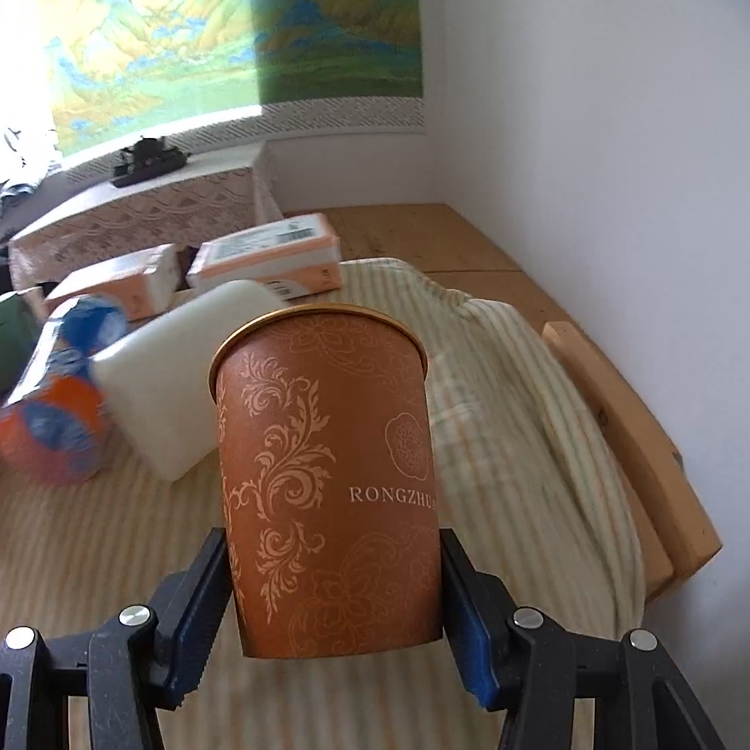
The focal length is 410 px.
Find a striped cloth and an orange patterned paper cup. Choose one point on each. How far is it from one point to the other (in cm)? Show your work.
Striped cloth: at (381, 742), depth: about 11.1 cm
Orange patterned paper cup: at (319, 390), depth: about 9.5 cm
Difference in the image plane: about 11.9 cm
Depth difference = 11.1 - 9.5 = 1.6 cm
Total distance = sqrt(difference in the image plane^2 + depth difference^2) = sqrt(11.9^2 + 1.6^2) = 12.0 cm
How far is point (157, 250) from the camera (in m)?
0.342
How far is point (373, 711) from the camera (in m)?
0.120
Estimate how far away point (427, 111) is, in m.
1.214
